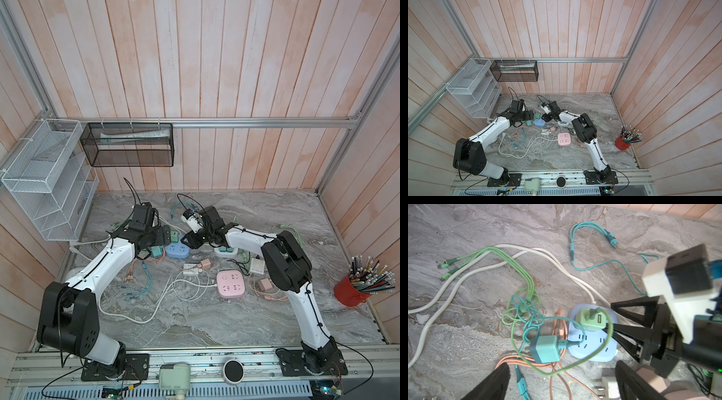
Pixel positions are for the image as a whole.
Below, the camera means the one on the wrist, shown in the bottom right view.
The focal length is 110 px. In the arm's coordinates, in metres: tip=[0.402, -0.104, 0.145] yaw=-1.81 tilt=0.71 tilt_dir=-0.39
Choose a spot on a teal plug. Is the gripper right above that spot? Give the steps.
Teal plug: pixel (545, 350)
Where the gripper would land: (554, 351)
Gap right in the picture ≈ -0.014 m
Gap up in the picture ≈ 0.003 m
Picture right, in the arm's axes = (cos(yaw), sin(yaw)) = (cos(-1.81), sin(-1.81)) = (-0.237, -0.972)
Picture up, in the arm's axes = (-sin(yaw), cos(yaw)) = (0.972, -0.237)
Move = gap right * picture right + gap up * picture up = -0.014 * (-0.237, -0.972) + 0.003 * (0.972, -0.237) = (0.006, 0.013) m
Goal = tip + move = (0.402, -0.104) + (0.006, 0.013) = (0.408, -0.091) m
Distance to move = sqrt(0.006^2 + 0.013^2) = 0.014 m
Lined up (within 0.02 m)? 0.014 < 0.02, so yes
